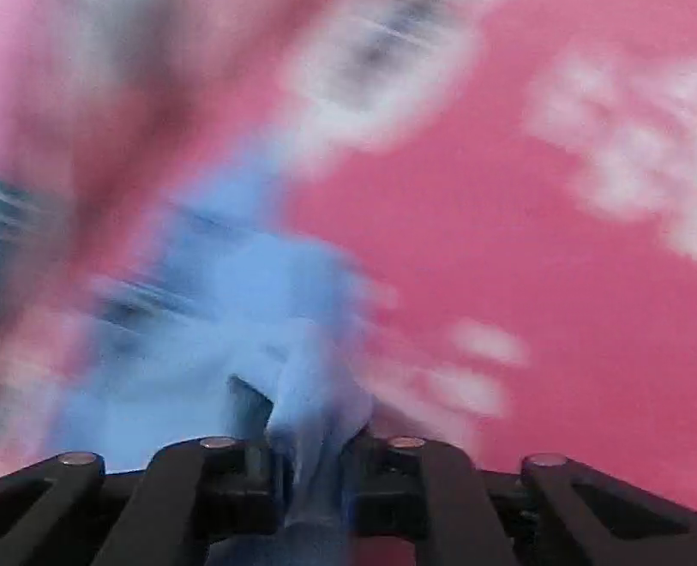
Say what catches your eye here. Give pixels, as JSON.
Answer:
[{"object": "light blue garment", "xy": [284, 336]}]

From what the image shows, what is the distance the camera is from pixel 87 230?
755 millimetres

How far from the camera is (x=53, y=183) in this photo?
69.5cm

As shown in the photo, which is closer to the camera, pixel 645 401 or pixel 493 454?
pixel 645 401

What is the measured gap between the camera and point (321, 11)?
1.842ft

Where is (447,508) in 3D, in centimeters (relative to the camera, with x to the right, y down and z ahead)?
(1.3, 2.9, 7.7)

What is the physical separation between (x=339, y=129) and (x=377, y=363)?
205 millimetres

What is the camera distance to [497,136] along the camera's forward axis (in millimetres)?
256

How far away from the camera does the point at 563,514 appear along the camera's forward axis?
7.2cm

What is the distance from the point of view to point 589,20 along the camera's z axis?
25.2cm

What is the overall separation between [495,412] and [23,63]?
73.6cm

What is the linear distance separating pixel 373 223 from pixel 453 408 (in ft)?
0.407

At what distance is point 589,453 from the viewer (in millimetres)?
149

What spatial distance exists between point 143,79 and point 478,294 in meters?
0.608

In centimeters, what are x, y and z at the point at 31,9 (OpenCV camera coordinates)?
(-38.9, -33.9, 67.2)

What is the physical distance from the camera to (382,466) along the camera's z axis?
97 mm

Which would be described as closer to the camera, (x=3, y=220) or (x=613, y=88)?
(x=613, y=88)

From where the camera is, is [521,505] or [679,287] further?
[679,287]
